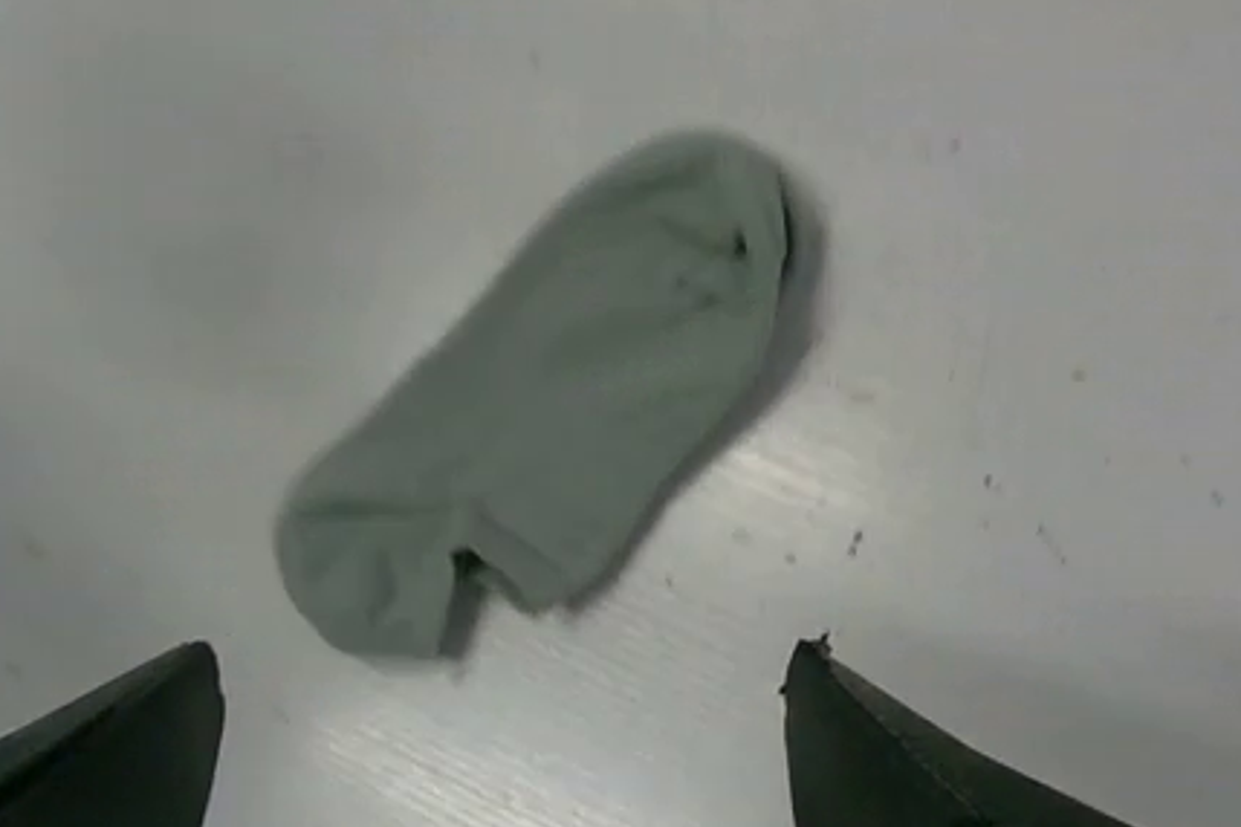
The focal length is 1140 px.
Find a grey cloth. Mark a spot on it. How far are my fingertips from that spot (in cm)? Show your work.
Where the fingertips would meet: pixel (497, 679), depth ≈ 14.9 cm
Grey cloth: pixel (525, 449), depth ≈ 31.2 cm
Ahead = object depth - fingertip depth = 31.2 - 14.9 = 16.3 cm
Right of the fingertips ≈ 0.2 cm
Down from the fingertips ≈ -4.3 cm
Straight-line distance = √(ahead² + right² + down²) = √(16.3² + 0.2² + (-4.3)²) = 16.9 cm
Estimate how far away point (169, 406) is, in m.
0.36
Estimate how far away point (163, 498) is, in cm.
35.8
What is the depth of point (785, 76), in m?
0.30
